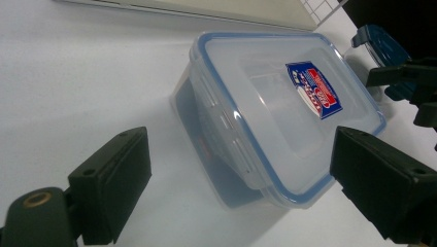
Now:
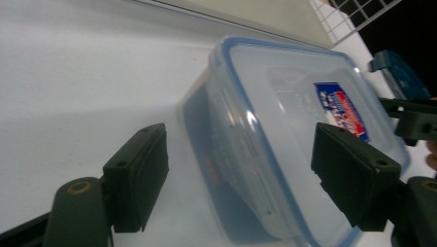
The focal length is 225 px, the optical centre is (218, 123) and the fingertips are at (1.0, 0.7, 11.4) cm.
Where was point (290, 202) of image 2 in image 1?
[263, 160]
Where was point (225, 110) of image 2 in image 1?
[205, 94]
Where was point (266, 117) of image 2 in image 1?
[241, 97]
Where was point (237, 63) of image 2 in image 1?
[213, 54]
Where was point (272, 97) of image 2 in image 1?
[245, 80]
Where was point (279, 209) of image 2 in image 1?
[255, 167]
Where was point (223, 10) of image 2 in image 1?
[204, 7]
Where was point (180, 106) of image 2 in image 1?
[173, 97]
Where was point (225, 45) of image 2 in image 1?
[201, 41]
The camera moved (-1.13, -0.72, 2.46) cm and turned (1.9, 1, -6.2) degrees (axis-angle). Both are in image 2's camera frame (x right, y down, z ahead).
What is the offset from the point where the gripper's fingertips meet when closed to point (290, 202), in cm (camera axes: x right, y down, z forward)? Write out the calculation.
Match in image 1: (263, 160)
Lens distortion: small
With the camera's turn undone = (263, 160) rotated by (-1.9, -1, 6.2) degrees = (255, 172)
Shift in x = 255 − 290 = -35 px
Pixels from centre = 255 − 218 = 37 px
Depth = (focal length × move right − pixels from centre × move ahead) / shift = (225 × (-1.13) − 37 × 2.46) / (-35) = (-254.25 − 91.02) / (-35) = -345.27 / (-35) = 9.9 cm
Right of the camera = (x − centre x) × depth / focal length = (290 − 218) × 9.9 / 225 = 3.2 cm
Down from the camera = (y − centre y) × depth / focal length = (202 − 123) × 9.9 / 225 = 3.5 cm
From the fingertips = (right, down, depth) − fingertips = (3.2, 3.5, 9.9) − (1.0, 0.7, 11.4) = (2.2, 2.8, -1.5) cm
Between the fingers? no
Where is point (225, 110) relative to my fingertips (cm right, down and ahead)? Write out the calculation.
Match in image 1: (205, 94)
Lens distortion: small
With the camera's turn undone = (205, 94) rotated by (-1.9, -1, 6.2) degrees = (204, 100)
Shift in x = 204 − 225 = -21 px
Pixels from centre = 204 − 218 = -14 px
Depth = (focal length × move right − pixels from centre × move ahead) / shift = (225 × (-1.13) − (-14) × 2.46) / (-21) = (-254.25 − (-34.44)) / (-21) = -219.81 / (-21) = 10.5 cm
Right of the camera = (x − centre x) × depth / focal length = (225 − 218) × 10.5 / 225 = 0.3 cm
Down from the camera = (y − centre y) × depth / focal length = (110 − 123) × 10.5 / 225 = -0.6 cm
From the fingertips = (right, down, depth) − fingertips = (0.3, -0.6, 10.5) − (1.0, 0.7, 11.4) = (-0.7, -1.3, -0.9) cm
Between the fingers? maybe
